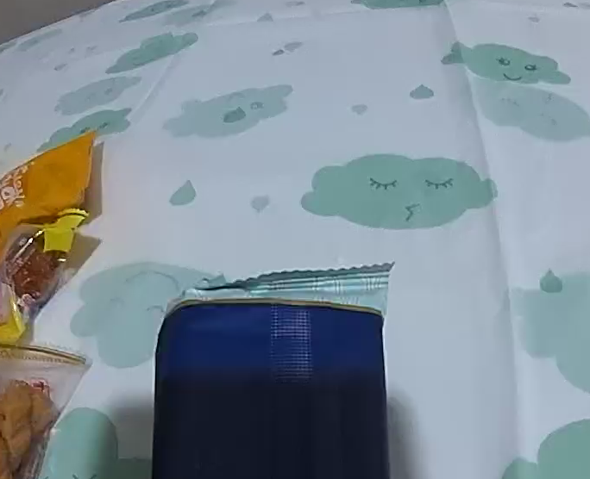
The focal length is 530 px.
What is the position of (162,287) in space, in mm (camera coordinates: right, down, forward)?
(-48, 17, 188)

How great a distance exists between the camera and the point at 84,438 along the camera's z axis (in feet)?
0.491

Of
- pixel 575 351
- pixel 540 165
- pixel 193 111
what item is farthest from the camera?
pixel 193 111

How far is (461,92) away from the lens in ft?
0.791

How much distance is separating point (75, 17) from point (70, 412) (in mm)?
505

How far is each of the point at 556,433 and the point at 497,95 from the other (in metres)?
0.167

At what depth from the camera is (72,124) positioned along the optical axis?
31.0 centimetres

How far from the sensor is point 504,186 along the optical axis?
0.623 feet

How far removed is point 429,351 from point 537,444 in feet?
0.137

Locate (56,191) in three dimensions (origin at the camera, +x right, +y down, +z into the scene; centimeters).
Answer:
(-10.1, -2.4, 21.2)

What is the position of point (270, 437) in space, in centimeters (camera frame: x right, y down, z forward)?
(-0.5, 3.8, 9.7)

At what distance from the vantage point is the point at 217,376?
0.107m

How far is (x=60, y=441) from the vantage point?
15.0 centimetres

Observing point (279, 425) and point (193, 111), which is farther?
point (193, 111)

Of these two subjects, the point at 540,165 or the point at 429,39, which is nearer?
the point at 540,165

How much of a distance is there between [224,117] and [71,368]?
14.8cm

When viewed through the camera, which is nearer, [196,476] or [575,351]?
[196,476]

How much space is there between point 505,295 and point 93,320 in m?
0.144

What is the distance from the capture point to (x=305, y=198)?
20.5 cm

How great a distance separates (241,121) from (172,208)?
64 mm

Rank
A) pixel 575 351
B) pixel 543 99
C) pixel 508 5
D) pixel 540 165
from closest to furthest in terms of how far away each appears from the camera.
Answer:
pixel 575 351, pixel 540 165, pixel 543 99, pixel 508 5

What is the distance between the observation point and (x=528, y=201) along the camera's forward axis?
0.600 feet

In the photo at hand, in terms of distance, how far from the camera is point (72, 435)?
0.496 feet
